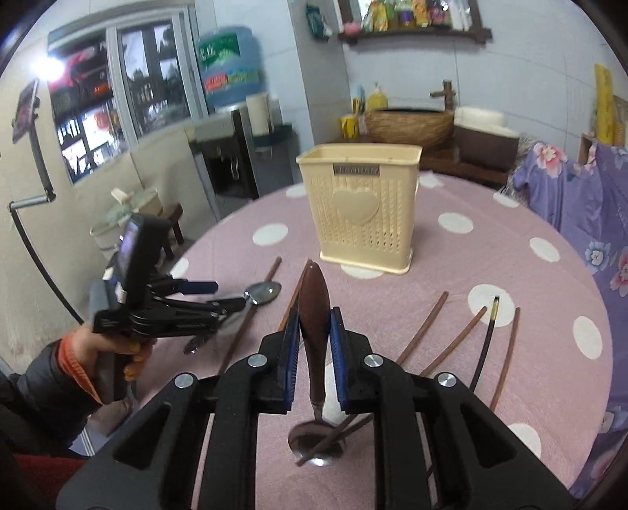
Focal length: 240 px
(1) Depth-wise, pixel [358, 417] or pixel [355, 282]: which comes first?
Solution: Going with pixel [358, 417].
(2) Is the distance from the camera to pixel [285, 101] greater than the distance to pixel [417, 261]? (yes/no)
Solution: yes
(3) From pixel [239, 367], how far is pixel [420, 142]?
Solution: They're about 34.9 inches apart.
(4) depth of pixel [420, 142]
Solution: It's 28.9 inches away.
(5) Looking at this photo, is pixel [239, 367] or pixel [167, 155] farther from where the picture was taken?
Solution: Pixel [167, 155], it's more distant.
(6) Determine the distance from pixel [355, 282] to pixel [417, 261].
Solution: approx 3.8 inches
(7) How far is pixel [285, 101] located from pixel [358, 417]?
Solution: Close to 44.7 inches.
